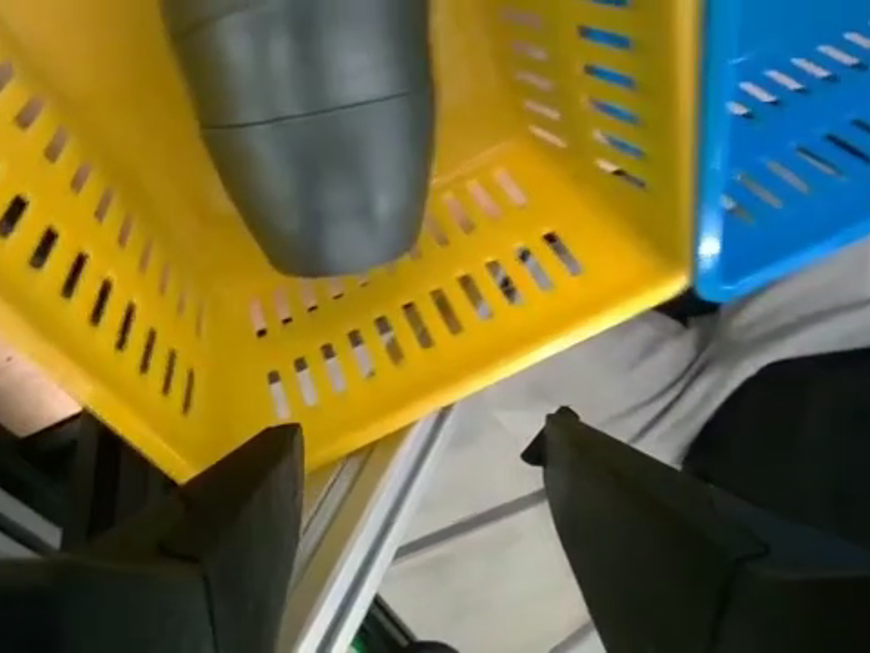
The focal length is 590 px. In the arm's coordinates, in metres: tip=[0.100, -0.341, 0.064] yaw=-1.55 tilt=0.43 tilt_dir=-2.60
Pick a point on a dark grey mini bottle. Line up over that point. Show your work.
Dark grey mini bottle: at (307, 126)
Where the gripper would land: (407, 403)
Offset right in the image ~ -0.015 m
Offset up in the image ~ 0.053 m
Image right, in the arm's axes = (cos(yaw), sin(yaw)) = (cos(-1.55), sin(-1.55)) = (0.021, -1.000)
Image up, in the arm's axes = (-sin(yaw), cos(yaw)) = (1.000, 0.021)
Move = offset right * image right + offset up * image up = -0.015 * (0.021, -1.000) + 0.053 * (1.000, 0.021) = (0.053, 0.016) m
Target = tip + move = (0.100, -0.341) + (0.053, 0.016) = (0.153, -0.325) m
Length of the move = sqrt(0.053**2 + 0.016**2) = 0.055 m
Lined up already (within 0.02 m)? 0.055 >= 0.02, so no
